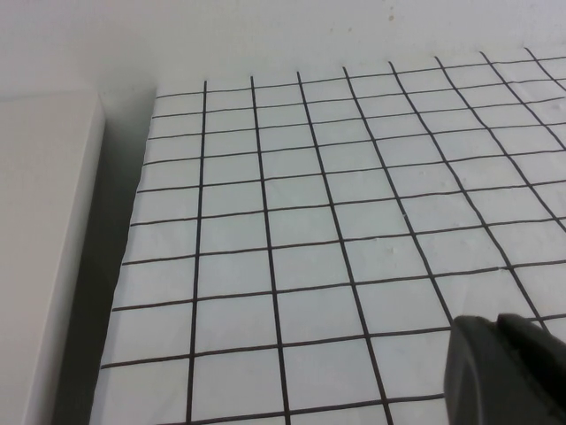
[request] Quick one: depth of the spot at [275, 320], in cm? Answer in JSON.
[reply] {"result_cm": 32.9}
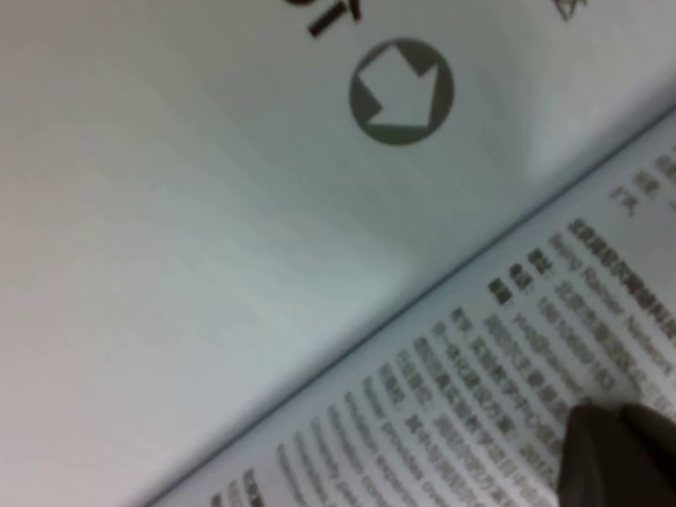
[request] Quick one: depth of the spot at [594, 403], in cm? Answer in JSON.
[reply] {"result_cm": 11.6}
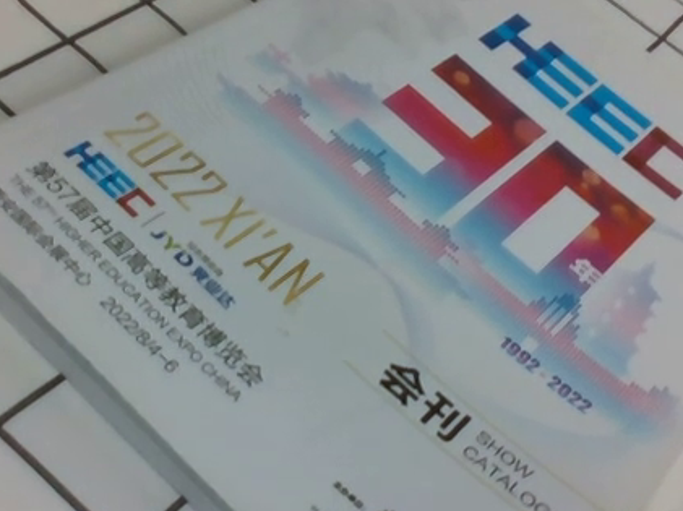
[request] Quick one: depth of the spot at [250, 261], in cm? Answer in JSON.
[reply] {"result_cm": 30.0}
